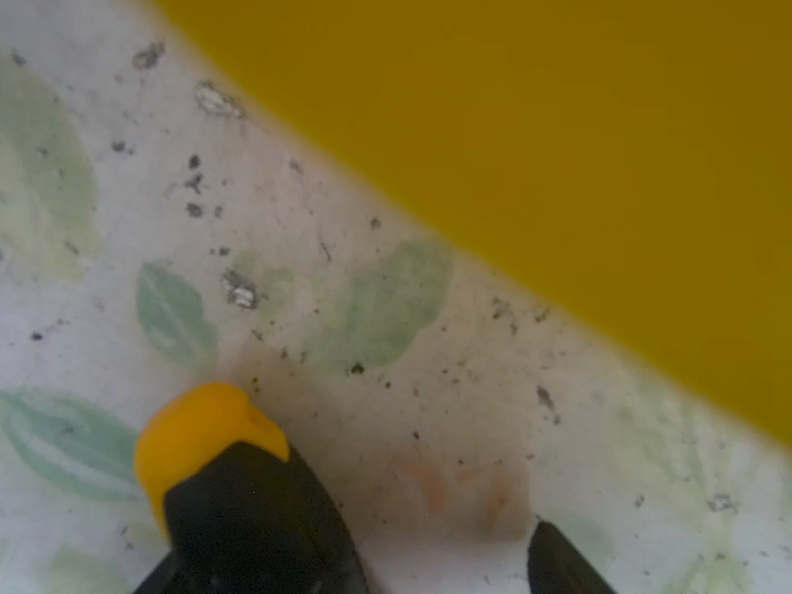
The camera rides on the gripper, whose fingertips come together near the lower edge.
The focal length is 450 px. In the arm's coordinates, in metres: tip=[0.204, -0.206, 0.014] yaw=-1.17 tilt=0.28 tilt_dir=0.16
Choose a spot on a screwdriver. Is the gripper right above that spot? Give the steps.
Screwdriver: pixel (264, 534)
Where the gripper would land: (371, 530)
Error right in the picture ≈ -0.020 m
Error up in the picture ≈ 0.017 m
Picture right, in the arm's axes = (cos(yaw), sin(yaw)) = (cos(-1.17), sin(-1.17)) = (0.390, -0.921)
Picture up, in the arm's axes = (-sin(yaw), cos(yaw)) = (0.921, 0.390)
Move = error right × picture right + error up × picture up = -0.020 × (0.390, -0.921) + 0.017 × (0.921, 0.390) = (0.008, 0.025) m
Target = tip + move = (0.204, -0.206) + (0.008, 0.025) = (0.212, -0.181) m
Distance to move = √(0.008² + 0.025²) = 0.026 m
Lined up (within 0.02 m)? 0.026 ≥ 0.02, so no
